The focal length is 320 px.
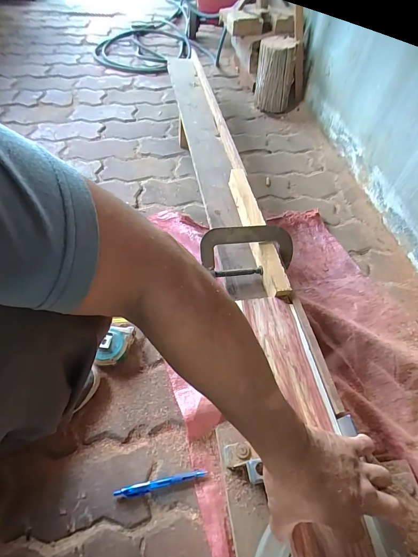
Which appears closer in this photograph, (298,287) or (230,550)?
(230,550)

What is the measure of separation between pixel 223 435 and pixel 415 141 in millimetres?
787

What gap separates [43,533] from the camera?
0.451 metres

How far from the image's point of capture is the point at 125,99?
3.860 feet

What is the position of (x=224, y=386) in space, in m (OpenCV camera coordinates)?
(0.013, 0.093, 0.271)

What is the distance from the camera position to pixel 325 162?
3.476 ft

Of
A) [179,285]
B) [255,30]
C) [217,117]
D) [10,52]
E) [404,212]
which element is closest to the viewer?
[179,285]

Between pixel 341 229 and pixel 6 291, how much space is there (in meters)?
0.878

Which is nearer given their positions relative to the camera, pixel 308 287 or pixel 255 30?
pixel 308 287

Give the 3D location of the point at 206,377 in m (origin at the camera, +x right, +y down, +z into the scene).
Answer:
(-0.002, 0.083, 0.267)

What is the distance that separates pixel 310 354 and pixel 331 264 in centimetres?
36.1

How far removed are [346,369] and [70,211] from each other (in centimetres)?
59.2

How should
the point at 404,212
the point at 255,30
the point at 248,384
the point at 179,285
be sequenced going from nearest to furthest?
the point at 179,285
the point at 248,384
the point at 404,212
the point at 255,30

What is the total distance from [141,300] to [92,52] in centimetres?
163.0

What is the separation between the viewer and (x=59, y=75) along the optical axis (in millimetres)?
1305

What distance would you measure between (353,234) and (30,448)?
2.843 feet

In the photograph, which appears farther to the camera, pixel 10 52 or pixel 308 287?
pixel 10 52

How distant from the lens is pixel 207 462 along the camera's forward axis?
1.672 ft

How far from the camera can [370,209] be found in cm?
93.4

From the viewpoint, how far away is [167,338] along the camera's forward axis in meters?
0.244

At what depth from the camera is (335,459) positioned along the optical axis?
340mm

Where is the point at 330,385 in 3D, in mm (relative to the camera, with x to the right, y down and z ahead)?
(178, 157, 464)

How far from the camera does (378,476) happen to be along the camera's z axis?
0.342 m
